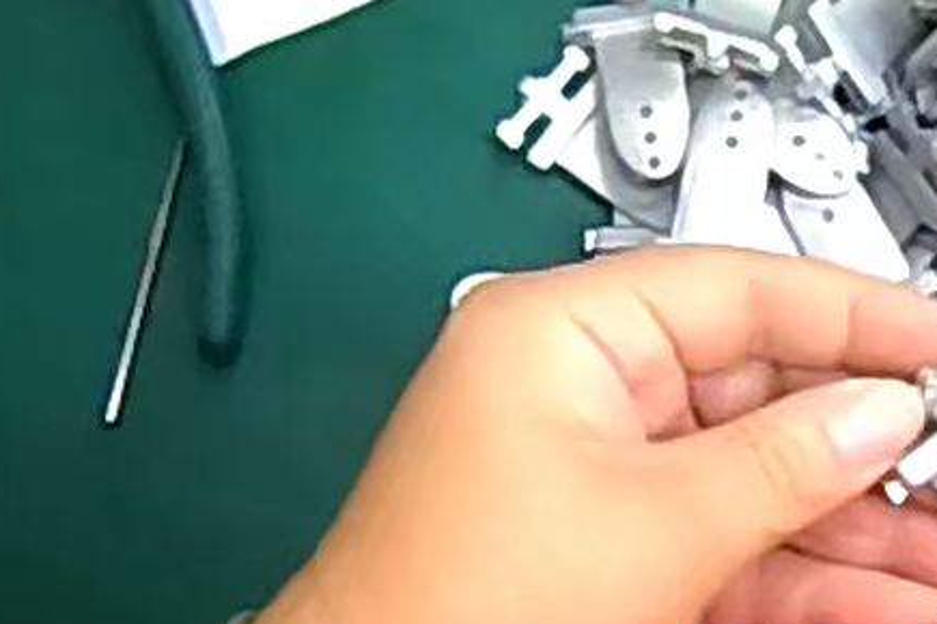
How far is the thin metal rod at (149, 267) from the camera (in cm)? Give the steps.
Edges: (183, 141), (107, 429)
Physical span ≈ 6.2 cm
Span in pixels = √((183 - 107)² + (429 - 141)²) = 298 px
Focal length ≈ 1530 px
Depth = focal length · physical span / span in pixels = 1530 · 6.2 / 298 = 31.8 cm
